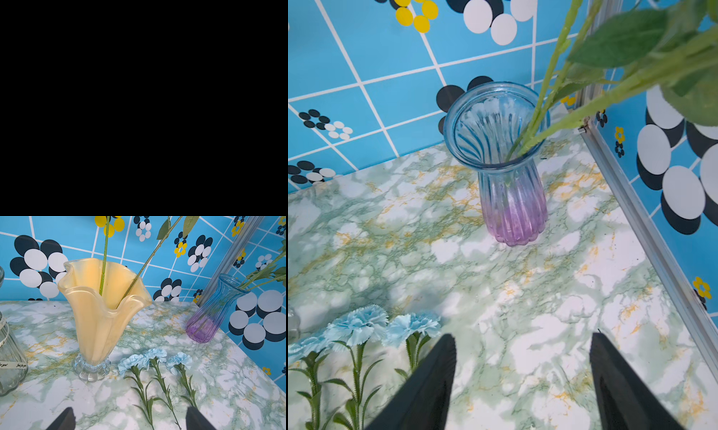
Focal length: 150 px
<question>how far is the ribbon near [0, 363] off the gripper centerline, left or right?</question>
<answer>Left 20 centimetres.</answer>
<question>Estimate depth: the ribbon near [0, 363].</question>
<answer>~24 centimetres.</answer>
